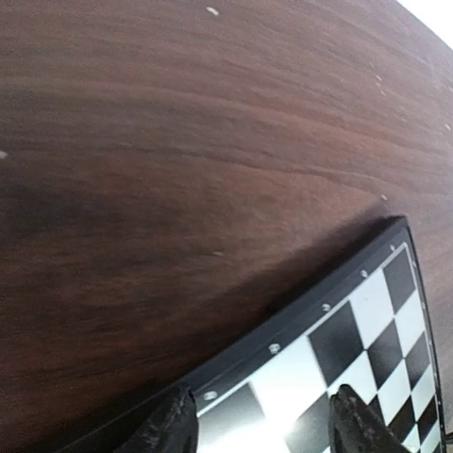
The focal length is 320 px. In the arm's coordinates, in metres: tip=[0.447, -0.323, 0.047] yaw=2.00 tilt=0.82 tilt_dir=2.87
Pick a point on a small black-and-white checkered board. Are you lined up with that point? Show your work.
Small black-and-white checkered board: at (358, 330)
Where the gripper would land if it went straight down: (238, 388)
Error right in the picture ≈ 0.070 m
Error up in the picture ≈ 0.015 m
Picture right, in the arm's axes = (cos(yaw), sin(yaw)) = (cos(2.00), sin(2.00)) = (-0.416, 0.909)
Picture up, in the arm's axes = (-sin(yaw), cos(yaw)) = (-0.909, -0.416)
Move = error right × picture right + error up × picture up = 0.070 × (-0.416, 0.909) + 0.015 × (-0.909, -0.416) = (-0.043, 0.057) m
Goal = tip + move = (0.447, -0.323) + (-0.043, 0.057) = (0.404, -0.266) m
Distance to move = √((-0.043)² + 0.057²) = 0.071 m
Lined up (within 0.02 m)? 0.071 ≥ 0.02, so no
